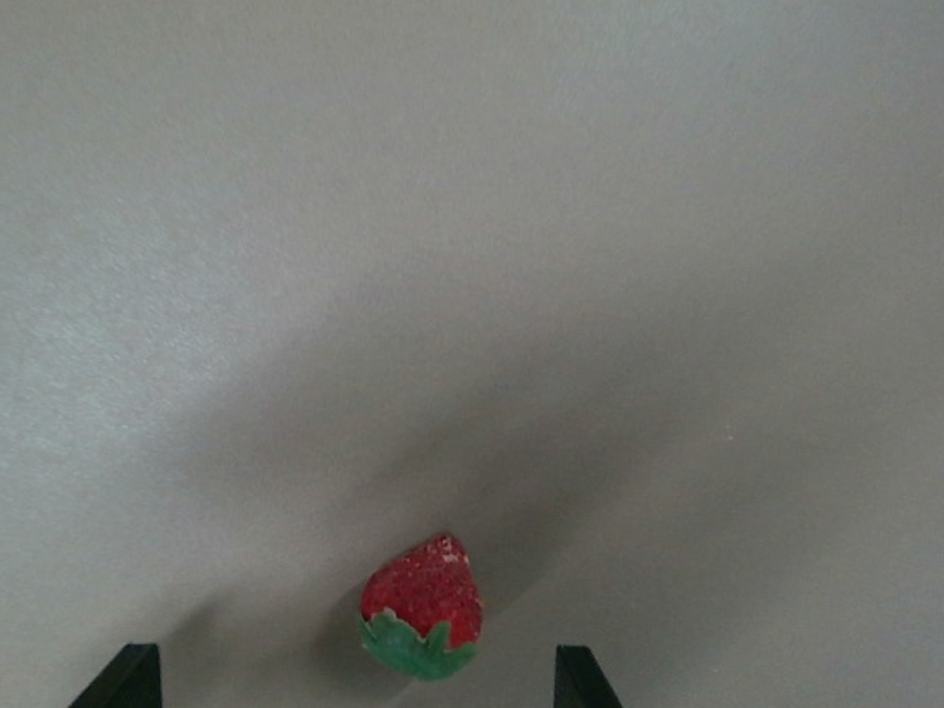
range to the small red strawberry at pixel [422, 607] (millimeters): 165
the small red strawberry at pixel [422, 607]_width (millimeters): 33
